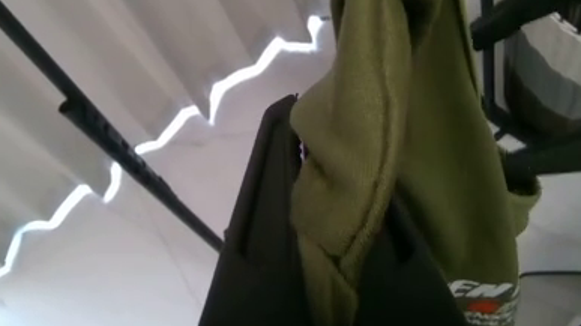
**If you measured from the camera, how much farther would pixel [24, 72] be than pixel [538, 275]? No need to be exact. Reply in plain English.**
0.4 m farther.

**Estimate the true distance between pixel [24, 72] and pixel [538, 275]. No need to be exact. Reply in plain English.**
Estimated: 1.2 m.

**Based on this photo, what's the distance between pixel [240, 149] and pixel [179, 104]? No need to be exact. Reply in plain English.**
roughly 0.3 m

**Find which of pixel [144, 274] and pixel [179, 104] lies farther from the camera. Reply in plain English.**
It's pixel [179, 104].

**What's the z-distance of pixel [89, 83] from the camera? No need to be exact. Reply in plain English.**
Its depth is about 1.4 m.

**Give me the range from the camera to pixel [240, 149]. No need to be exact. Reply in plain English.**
It's roughly 1.5 m from the lens.

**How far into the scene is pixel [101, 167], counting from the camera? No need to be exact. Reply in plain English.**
Close to 1.5 m.

